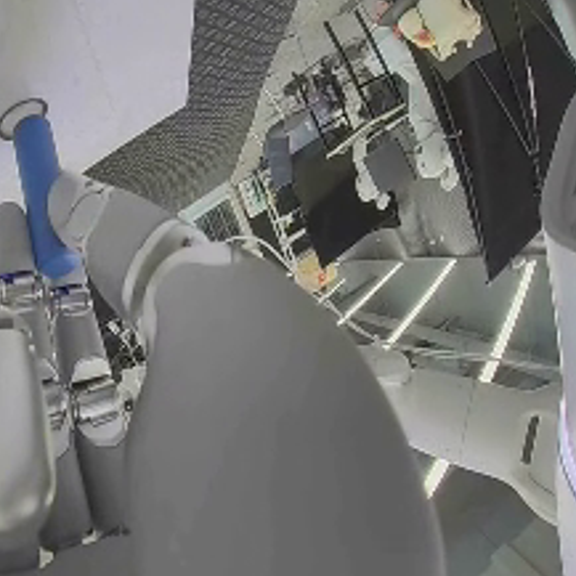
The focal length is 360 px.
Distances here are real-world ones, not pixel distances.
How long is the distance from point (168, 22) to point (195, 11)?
0.69 inches

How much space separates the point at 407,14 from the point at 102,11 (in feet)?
5.48

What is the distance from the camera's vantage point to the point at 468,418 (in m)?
0.44

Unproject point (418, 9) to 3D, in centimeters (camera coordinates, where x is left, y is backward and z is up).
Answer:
(-61.4, -137.3, 91.7)

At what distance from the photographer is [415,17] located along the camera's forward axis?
1394mm

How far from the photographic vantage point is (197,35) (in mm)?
165

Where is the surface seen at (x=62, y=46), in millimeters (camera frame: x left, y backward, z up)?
(72, -97, 71)

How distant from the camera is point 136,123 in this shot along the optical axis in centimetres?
19.7

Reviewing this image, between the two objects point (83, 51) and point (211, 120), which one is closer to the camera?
point (83, 51)

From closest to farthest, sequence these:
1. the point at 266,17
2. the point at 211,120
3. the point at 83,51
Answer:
the point at 83,51, the point at 266,17, the point at 211,120

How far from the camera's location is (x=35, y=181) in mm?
103

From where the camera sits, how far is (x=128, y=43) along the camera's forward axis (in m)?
0.13

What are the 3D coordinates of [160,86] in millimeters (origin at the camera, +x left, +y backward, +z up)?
(65, -179, 91)

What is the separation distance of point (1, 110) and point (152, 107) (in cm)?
10.7

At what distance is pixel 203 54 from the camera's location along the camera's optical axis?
185 mm

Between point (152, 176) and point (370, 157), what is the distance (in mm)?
2230

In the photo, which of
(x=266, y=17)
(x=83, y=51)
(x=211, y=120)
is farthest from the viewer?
(x=211, y=120)

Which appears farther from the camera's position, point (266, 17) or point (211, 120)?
point (211, 120)

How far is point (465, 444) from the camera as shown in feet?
1.44

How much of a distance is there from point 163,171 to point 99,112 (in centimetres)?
18.0

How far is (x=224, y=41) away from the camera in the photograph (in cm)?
18.6

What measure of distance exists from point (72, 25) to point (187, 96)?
12.9 centimetres
